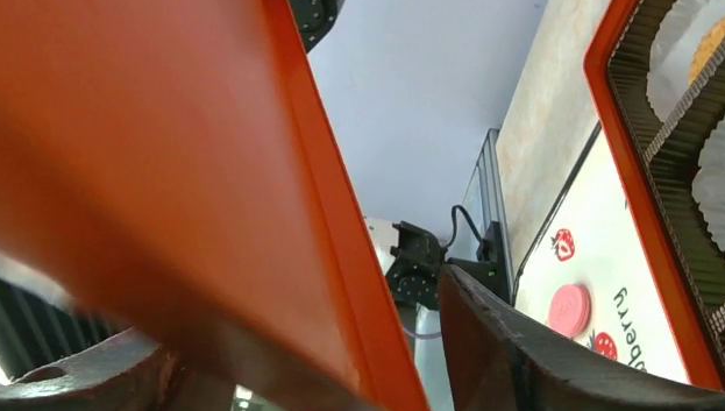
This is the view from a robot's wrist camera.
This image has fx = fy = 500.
**Question:** Tell which is farther away: point 481,69 or point 615,55. Tell me briefly.
**Answer:** Point 481,69, by depth.

**Question:** Tell which is farther away: point 33,325 or point 176,394. Tell me briefly.
**Answer:** Point 33,325, by depth.

**Question:** Tell which is farther away: point 696,69 or point 540,104. Tell me briefly.
**Answer:** Point 540,104, by depth.

**Question:** Estimate the distance that separates point 481,69 and point 696,69. A rough figure will do. Tell me briefly.
**Answer:** Straight line: 0.51 m.

**Question:** Give the depth of point 618,231 relative to the camera. A rough figure will do. Tell me briefly.
**Answer:** About 0.37 m from the camera.

